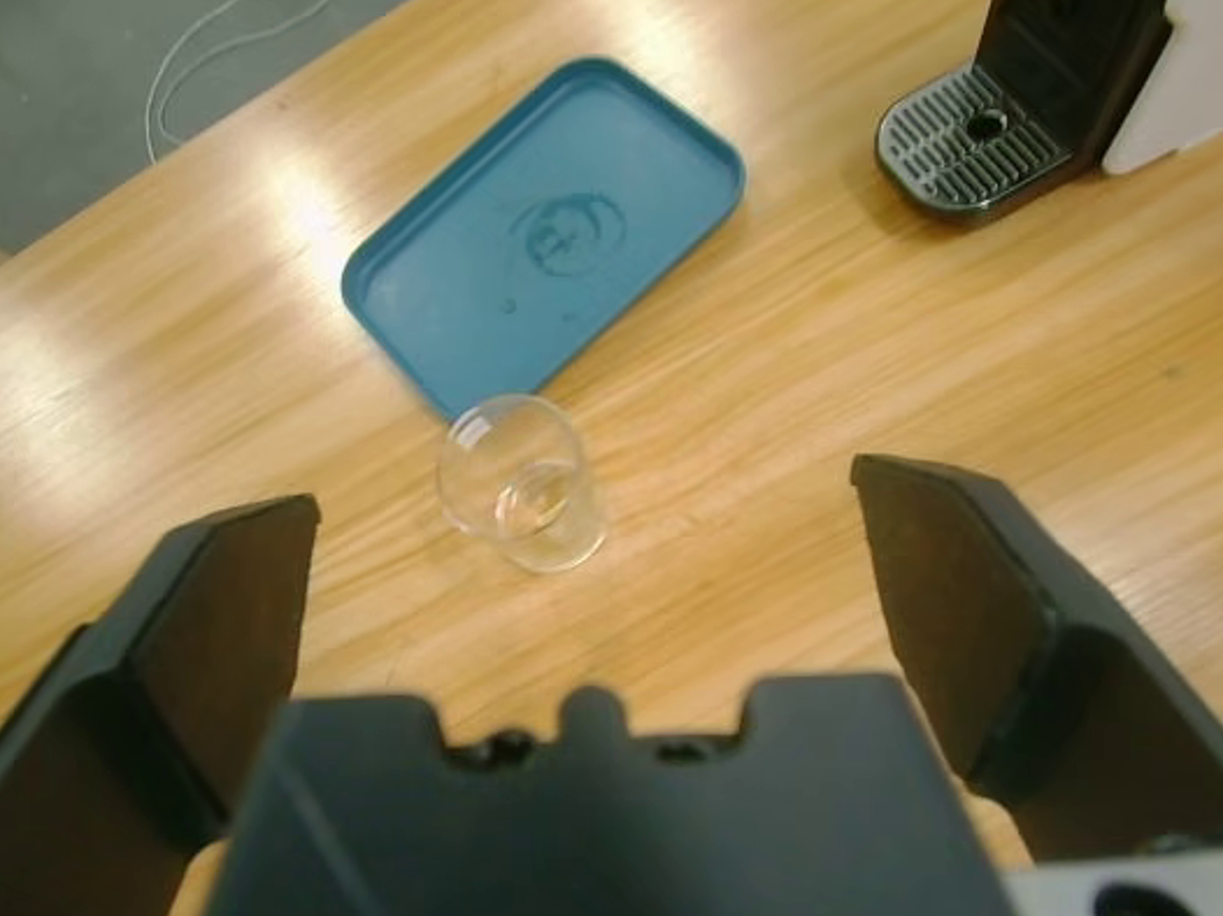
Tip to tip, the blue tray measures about 23.8 cm.
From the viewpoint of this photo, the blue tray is 44.0 cm away.
